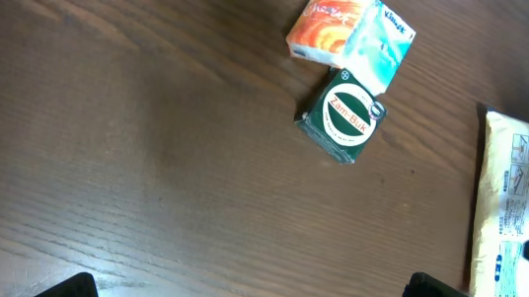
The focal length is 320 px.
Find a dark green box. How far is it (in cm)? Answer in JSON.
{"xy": [340, 121], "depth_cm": 28.5}
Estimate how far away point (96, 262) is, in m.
0.25
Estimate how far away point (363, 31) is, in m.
0.28
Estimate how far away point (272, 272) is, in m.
0.29
